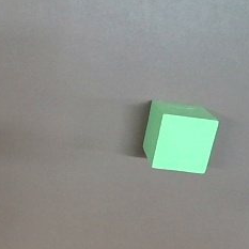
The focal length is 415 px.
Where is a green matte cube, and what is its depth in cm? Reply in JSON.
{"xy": [183, 138], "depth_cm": 43.6}
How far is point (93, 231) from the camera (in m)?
0.54
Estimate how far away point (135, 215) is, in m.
0.53
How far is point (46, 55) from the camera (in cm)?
44.9
